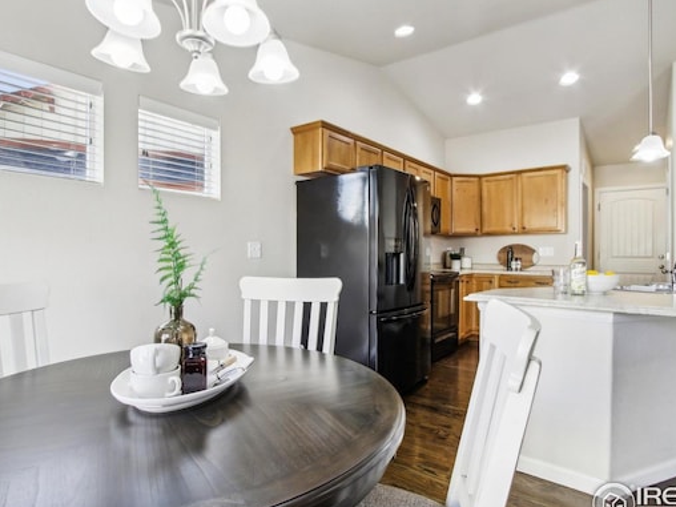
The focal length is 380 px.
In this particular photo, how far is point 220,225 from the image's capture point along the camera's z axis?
2571 millimetres

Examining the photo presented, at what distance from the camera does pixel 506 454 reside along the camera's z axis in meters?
0.61

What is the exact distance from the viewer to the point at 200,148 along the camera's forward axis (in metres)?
2.54

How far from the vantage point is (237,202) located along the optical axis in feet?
8.85

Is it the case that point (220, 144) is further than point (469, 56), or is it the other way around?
point (469, 56)

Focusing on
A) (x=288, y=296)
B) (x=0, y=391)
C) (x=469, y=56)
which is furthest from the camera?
(x=469, y=56)

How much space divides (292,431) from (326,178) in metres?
2.42

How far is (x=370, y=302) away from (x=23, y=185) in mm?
2089

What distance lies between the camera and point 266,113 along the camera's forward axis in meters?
2.93

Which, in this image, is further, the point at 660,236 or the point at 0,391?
the point at 660,236

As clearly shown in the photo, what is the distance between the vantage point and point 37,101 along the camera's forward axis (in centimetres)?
184

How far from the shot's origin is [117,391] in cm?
88

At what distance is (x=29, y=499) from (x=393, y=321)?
2503 mm

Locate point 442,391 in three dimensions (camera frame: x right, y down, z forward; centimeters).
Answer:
(87, 116, 316)

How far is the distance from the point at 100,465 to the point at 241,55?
283 cm

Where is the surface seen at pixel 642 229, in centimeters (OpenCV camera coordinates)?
(495, -38, 634)

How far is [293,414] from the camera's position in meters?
0.83

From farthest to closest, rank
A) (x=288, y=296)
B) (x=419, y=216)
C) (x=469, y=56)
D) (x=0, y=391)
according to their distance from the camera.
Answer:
(x=469, y=56) → (x=419, y=216) → (x=288, y=296) → (x=0, y=391)

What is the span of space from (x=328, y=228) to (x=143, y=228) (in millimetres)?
1311

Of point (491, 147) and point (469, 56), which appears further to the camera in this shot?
point (491, 147)

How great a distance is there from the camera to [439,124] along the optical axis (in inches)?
216

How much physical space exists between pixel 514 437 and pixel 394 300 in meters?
2.30

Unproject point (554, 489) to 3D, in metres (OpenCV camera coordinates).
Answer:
(1.04, 1.14, 1.82)
